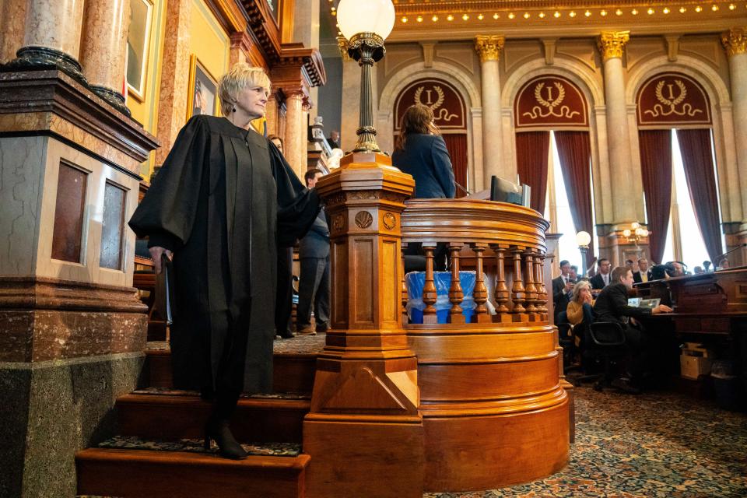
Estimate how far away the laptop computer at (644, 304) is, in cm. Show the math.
Endpoints: (628, 303), (660, 304)
True size ≈ 37.3 cm
Size in pixels = √((660 − 628)² + (304 − 303)²) = 32 px
Focal length ≈ 530 px
Distance = focal length × true size / size in pixels = 530 × 37.3 / 32 = 617.8 cm
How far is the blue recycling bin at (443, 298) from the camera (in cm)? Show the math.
Endpoints: (407, 304), (475, 304)
True size ≈ 33.8 cm
Size in pixels = 475 − 407 = 68 px
Distance = focal length × true size / size in pixels = 530 × 33.8 / 68 = 263.4 cm
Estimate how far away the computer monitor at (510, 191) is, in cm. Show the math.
Endpoints: (490, 187), (530, 195)
True size ≈ 23.0 cm
Size in pixels = √((530 − 490)² + (195 − 187)²) = 41 px
Distance = focal length × true size / size in pixels = 530 × 23.0 / 41 = 297.3 cm
